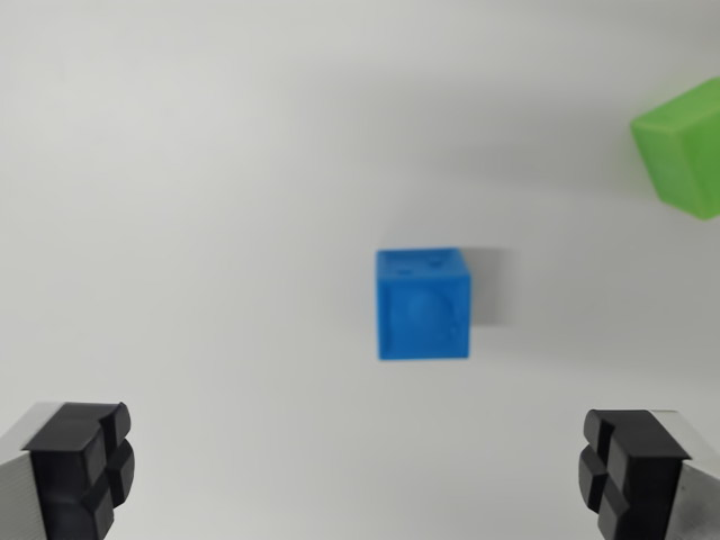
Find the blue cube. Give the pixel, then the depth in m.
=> (422,303), 0.328 m
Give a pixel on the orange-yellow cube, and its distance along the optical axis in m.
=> Not in the image
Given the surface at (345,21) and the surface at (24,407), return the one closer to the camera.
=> The surface at (345,21)
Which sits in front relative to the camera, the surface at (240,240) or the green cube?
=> The green cube
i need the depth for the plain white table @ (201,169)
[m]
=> About 0.356 m
